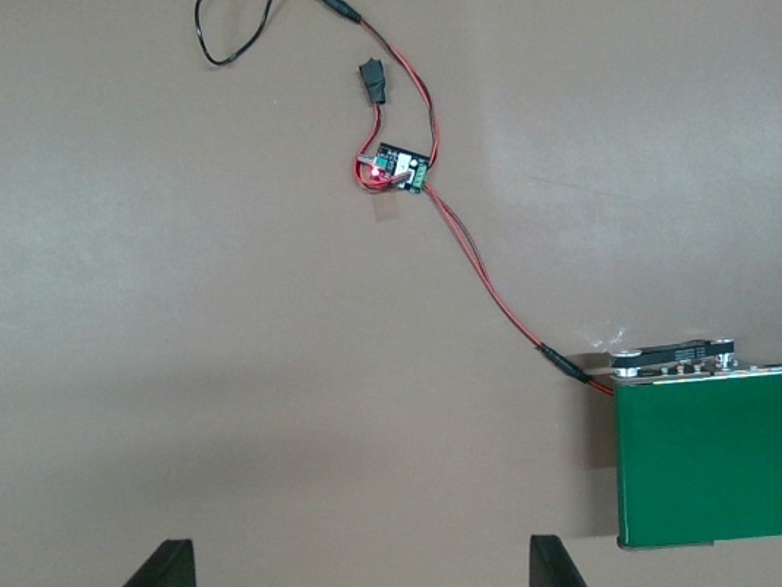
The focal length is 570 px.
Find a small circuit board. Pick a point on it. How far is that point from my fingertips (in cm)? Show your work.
Where the fingertips would meet: at (365, 550), depth ≈ 16.4 cm
Small circuit board: at (391, 160), depth ≈ 52.6 cm
Ahead = object depth − fingertip depth = 52.6 − 16.4 = 36.2 cm
Right of the fingertips ≈ 0.1 cm
Down from the fingertips ≈ -22.5 cm
Total distance = √(ahead² + right² + down²) = √(36.2² + 0.1² + (-22.5)²) = 42.6 cm
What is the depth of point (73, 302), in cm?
55.4
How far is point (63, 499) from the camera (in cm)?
57.7
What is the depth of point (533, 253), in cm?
54.4
